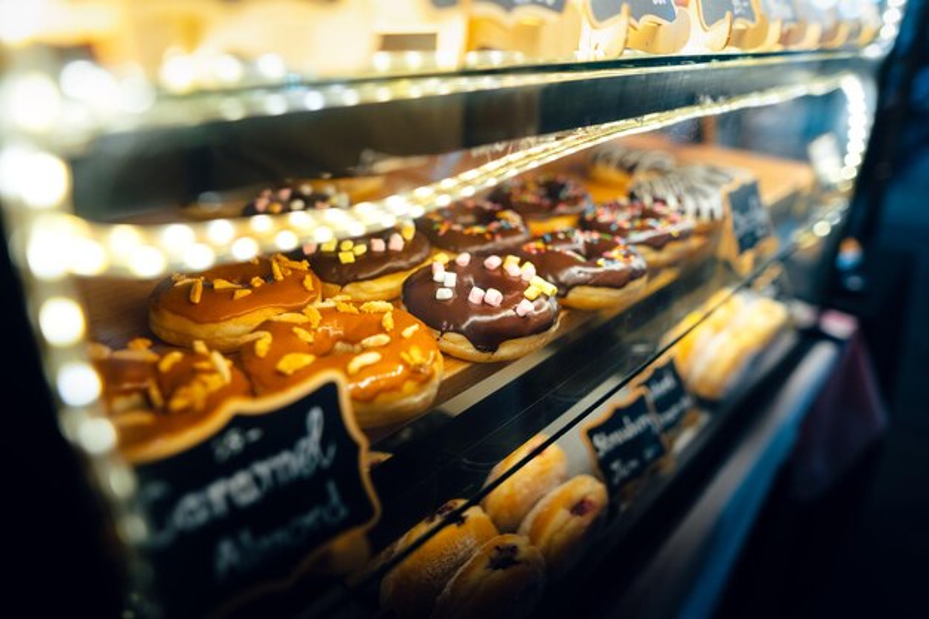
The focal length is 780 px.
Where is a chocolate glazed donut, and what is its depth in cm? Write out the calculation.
Location: (484, 306)
Endpoints: (404, 291), (557, 319)
Span in the image = √((557 − 404)² + (319 − 291)²) = 156 px
Physical span ≈ 8.8 cm
Distance from the camera = focal length × physical span ÷ span in the image = 780 × 8.8 ÷ 156 = 44.0 cm
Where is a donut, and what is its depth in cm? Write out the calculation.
Location: (352, 351)
Endpoints: (244, 346), (441, 371)
Span in the image = √((441 − 244)² + (371 − 346)²) = 199 px
Physical span ≈ 9.8 cm
Distance from the camera = focal length × physical span ÷ span in the image = 780 × 9.8 ÷ 199 = 38.4 cm
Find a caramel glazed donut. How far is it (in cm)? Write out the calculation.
Location: (229, 300)
Endpoints: (149, 322), (316, 278)
Span in the image = √((316 − 149)² + (322 − 278)²) = 173 px
Physical span ≈ 9.2 cm
Distance from the camera = focal length × physical span ÷ span in the image = 780 × 9.2 ÷ 173 = 41.5 cm
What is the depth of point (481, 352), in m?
0.428
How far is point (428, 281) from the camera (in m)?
0.460
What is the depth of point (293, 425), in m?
0.295
